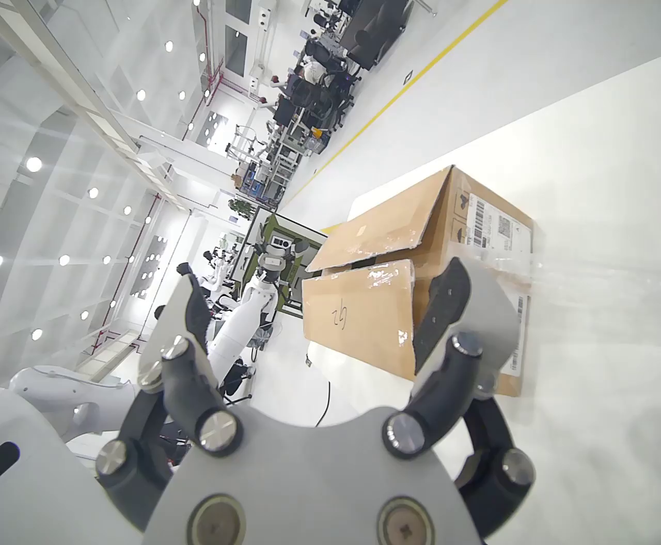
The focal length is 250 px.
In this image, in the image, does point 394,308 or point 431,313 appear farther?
point 394,308

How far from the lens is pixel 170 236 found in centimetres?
616.3

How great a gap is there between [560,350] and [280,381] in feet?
9.022

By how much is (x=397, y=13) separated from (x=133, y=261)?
716.1 centimetres

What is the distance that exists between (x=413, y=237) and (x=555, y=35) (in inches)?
71.62

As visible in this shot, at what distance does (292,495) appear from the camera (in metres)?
0.045

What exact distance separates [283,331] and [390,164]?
2326 millimetres

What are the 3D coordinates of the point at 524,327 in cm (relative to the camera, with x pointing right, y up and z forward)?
(25.9, -8.2, 29.0)

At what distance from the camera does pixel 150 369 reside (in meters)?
0.077

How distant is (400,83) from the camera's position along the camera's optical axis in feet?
8.720

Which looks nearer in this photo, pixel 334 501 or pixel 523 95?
pixel 334 501

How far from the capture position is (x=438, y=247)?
0.854ft

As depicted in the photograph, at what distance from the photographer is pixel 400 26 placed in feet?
10.092

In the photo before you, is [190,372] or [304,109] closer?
[190,372]

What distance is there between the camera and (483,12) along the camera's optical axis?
1.703 metres

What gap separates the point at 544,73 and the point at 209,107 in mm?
6836

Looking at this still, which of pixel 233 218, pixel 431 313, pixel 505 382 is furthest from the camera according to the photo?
pixel 233 218

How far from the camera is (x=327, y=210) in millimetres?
3200

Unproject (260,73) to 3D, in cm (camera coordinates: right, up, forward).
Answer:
(-137.6, 445.3, 557.7)

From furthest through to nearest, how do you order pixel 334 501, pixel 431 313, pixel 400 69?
pixel 400 69 → pixel 431 313 → pixel 334 501

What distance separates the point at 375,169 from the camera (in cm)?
244.5

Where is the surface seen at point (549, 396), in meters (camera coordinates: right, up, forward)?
(0.258, -0.150, 0.248)

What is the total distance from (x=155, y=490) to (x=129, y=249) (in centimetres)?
749.6
